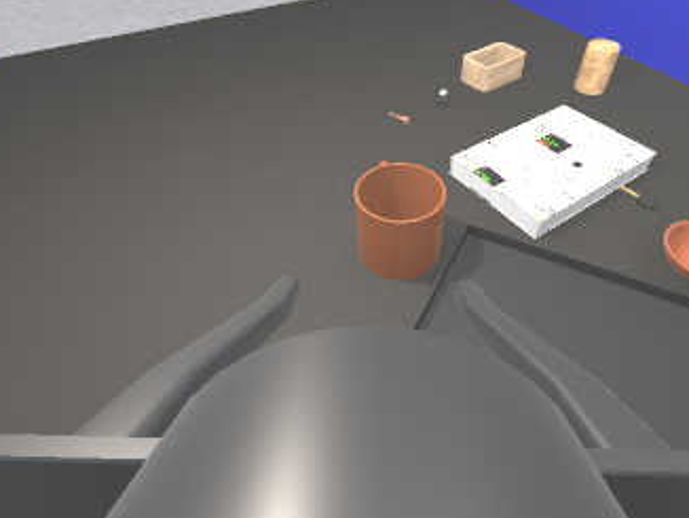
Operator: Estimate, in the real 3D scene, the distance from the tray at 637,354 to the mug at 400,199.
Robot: 0.279 m
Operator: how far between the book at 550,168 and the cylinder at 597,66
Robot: 0.268 m
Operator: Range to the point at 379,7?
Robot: 0.980 m
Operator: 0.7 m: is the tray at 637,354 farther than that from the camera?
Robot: no
